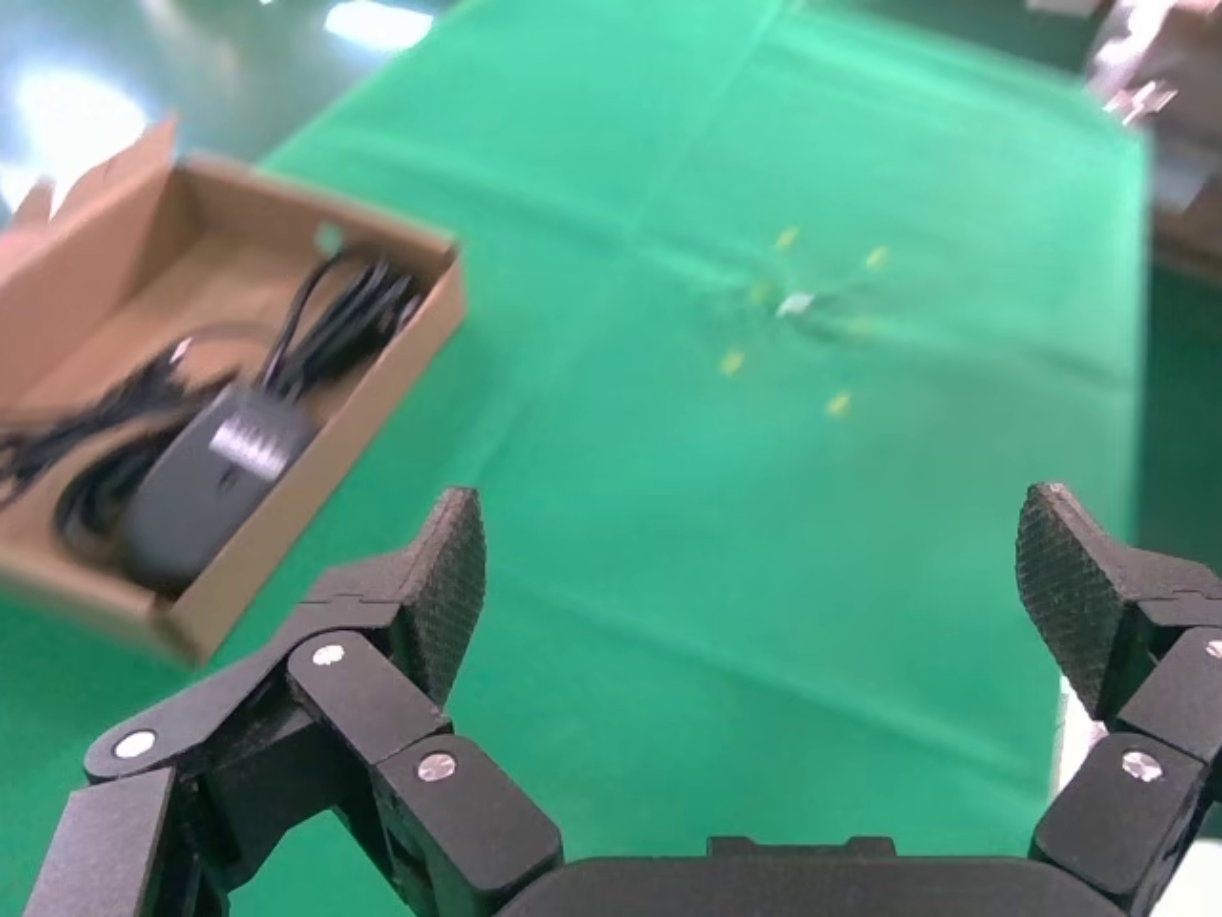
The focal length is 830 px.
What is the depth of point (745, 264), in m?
0.539
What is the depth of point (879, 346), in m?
0.505
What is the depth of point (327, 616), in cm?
11.4
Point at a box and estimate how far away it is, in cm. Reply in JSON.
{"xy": [308, 488], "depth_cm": 38.6}
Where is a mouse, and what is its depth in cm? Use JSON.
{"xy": [205, 482], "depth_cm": 35.4}
